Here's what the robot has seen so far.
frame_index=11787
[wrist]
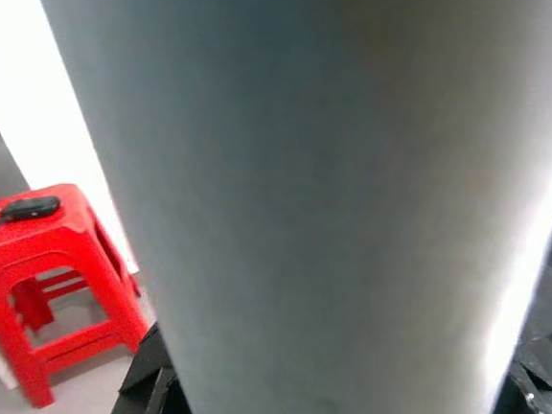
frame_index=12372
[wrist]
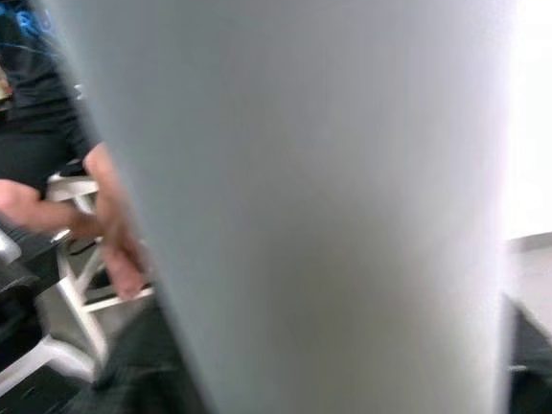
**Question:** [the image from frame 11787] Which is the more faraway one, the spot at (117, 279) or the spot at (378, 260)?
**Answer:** spot at (117, 279)

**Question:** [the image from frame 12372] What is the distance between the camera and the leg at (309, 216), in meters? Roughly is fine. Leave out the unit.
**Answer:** 0.05

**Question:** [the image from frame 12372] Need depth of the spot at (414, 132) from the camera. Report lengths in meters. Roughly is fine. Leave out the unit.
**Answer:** 0.05

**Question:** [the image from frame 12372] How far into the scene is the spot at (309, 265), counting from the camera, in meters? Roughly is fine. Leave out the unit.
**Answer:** 0.05

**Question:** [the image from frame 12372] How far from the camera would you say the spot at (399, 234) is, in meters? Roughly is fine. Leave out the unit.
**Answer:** 0.05

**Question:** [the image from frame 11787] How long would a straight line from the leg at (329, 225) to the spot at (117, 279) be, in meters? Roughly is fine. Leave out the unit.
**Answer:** 1.10

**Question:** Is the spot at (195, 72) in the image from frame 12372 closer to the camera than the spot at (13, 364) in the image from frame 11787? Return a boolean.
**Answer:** True

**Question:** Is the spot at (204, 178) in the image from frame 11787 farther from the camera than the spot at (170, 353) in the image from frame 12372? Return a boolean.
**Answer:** False

